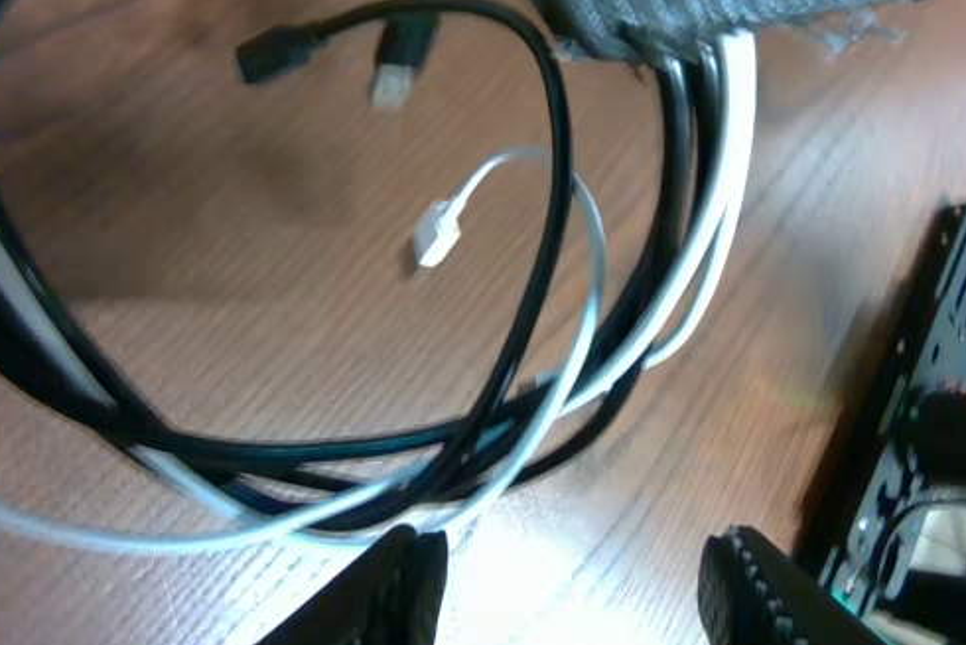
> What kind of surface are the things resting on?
They are on a brown surface with a wood grain.
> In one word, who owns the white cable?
Unknown
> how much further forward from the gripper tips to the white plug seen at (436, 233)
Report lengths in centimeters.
17.7 cm.
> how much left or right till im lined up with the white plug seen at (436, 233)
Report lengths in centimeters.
Left by 5.5 cm.
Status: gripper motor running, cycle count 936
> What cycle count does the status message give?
936 cycles
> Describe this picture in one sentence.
Black and white cables lie loosely coiled in front of a gripper's two dark fingers, with a few connectors showing and part of an electronic device at the right edge.
